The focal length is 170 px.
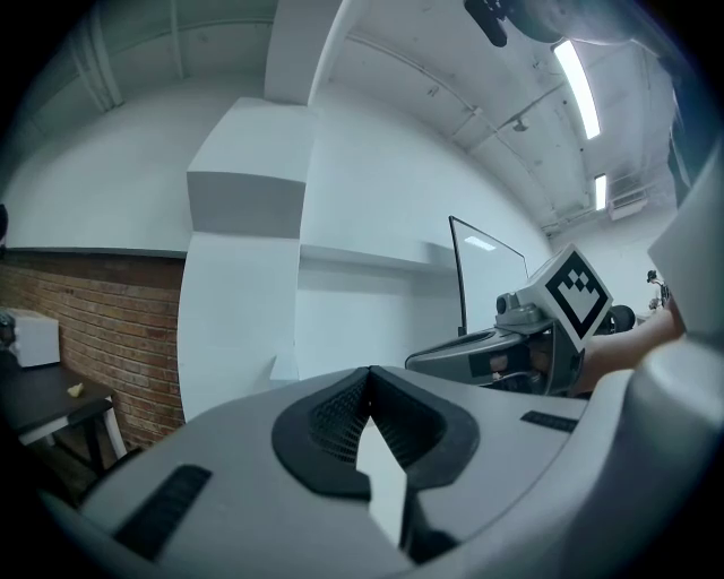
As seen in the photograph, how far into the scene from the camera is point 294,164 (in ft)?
1.59

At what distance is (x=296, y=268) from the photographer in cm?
58.1

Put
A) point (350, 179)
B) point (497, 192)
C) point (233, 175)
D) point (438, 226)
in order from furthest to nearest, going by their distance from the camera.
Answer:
1. point (497, 192)
2. point (438, 226)
3. point (350, 179)
4. point (233, 175)

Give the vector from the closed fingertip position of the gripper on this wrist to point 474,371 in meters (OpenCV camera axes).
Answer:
(0.084, 0.018, 0.008)

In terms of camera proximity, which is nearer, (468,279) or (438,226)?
(468,279)

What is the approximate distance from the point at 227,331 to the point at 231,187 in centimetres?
46.5

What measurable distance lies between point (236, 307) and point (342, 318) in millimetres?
451

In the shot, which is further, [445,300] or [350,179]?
[445,300]

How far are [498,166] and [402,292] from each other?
251.3cm

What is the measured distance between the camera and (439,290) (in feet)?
3.56

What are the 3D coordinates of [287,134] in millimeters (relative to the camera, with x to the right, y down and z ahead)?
(-293, -585, 496)

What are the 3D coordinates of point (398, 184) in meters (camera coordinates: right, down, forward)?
(0.208, -0.602, 0.924)

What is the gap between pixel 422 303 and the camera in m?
1.00

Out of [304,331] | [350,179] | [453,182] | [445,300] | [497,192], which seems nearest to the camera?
[304,331]

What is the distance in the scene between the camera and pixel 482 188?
1509mm

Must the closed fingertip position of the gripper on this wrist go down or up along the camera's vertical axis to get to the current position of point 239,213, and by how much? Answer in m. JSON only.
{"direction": "up", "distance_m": 0.299}

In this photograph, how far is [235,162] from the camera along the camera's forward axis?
0.40m

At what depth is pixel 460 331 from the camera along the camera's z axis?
708 mm

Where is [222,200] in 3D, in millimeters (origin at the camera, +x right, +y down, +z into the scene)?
(-465, -279, 432)

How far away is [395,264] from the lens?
868 mm

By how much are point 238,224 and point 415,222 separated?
847 millimetres

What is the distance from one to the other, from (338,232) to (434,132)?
181.3 cm

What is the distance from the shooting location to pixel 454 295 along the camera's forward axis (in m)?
1.14

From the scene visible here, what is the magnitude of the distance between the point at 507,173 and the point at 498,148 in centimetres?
53.5

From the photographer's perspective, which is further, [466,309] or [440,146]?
[440,146]

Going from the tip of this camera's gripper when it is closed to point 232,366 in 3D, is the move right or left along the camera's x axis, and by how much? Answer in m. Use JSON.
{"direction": "left", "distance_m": 0.428}

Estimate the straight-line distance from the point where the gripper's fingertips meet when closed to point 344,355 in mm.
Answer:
720
